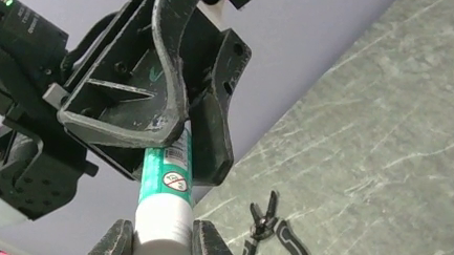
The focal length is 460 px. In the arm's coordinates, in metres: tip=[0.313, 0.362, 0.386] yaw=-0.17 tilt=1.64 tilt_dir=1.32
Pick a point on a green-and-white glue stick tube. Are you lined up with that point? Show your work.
Green-and-white glue stick tube: at (165, 215)
Spot straight below the gripper: (166, 228)
Error right in the picture: about 0.004 m
Error up in the picture: about 0.002 m
Picture right, in the arm's axes = (cos(yaw), sin(yaw)) = (cos(-0.17), sin(-0.17)) = (0.986, -0.169)
Picture up, in the arm's axes = (-sin(yaw), cos(yaw)) = (0.169, 0.986)
Move = error right * picture right + error up * picture up = 0.004 * (0.986, -0.169) + 0.002 * (0.169, 0.986) = (0.004, 0.001) m
Target = tip + move = (0.313, 0.362) + (0.004, 0.001) = (0.317, 0.363) m
Length of the move = sqrt(0.004^2 + 0.001^2) = 0.004 m
Lined up (within 0.02 m)? 0.004 < 0.02, so yes
